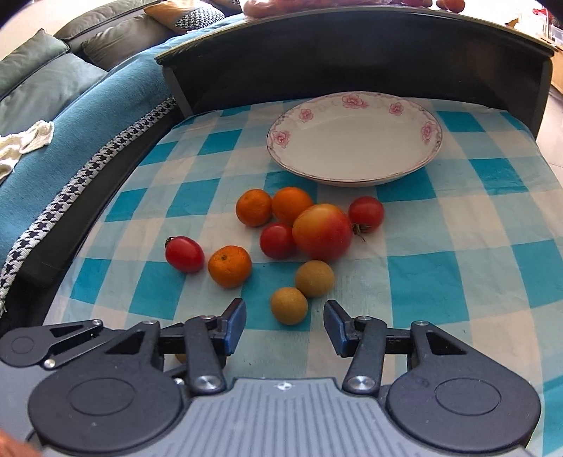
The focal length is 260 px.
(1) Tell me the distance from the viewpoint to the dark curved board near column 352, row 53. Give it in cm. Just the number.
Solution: 27.8
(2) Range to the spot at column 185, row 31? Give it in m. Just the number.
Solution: 0.897
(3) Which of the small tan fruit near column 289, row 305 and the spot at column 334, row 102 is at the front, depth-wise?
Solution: small tan fruit near column 289, row 305
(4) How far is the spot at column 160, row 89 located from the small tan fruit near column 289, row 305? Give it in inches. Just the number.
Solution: 18.8
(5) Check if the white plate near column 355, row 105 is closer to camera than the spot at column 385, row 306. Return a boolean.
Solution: False
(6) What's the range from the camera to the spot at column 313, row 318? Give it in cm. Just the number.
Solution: 17.3
